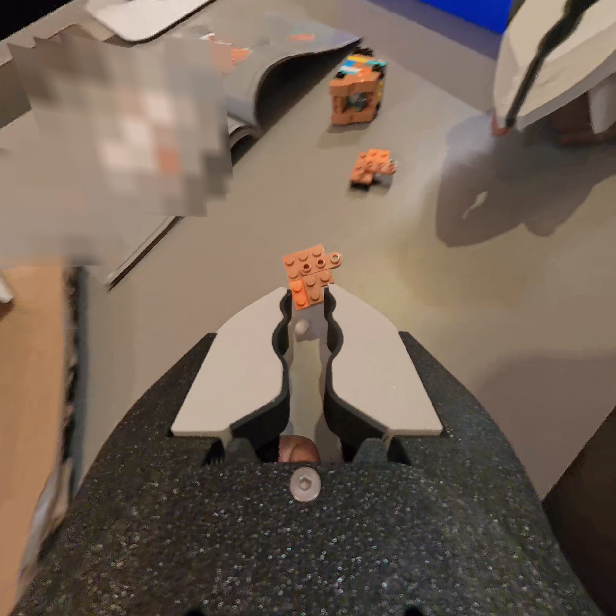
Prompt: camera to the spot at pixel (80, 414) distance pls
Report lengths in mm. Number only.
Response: 172

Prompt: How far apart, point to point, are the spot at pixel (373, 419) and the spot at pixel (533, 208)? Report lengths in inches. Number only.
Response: 8.3

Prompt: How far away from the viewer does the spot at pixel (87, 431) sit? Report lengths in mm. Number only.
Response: 168

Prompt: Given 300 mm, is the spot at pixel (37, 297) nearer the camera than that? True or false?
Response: true

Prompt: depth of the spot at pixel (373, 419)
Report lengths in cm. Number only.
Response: 6.5

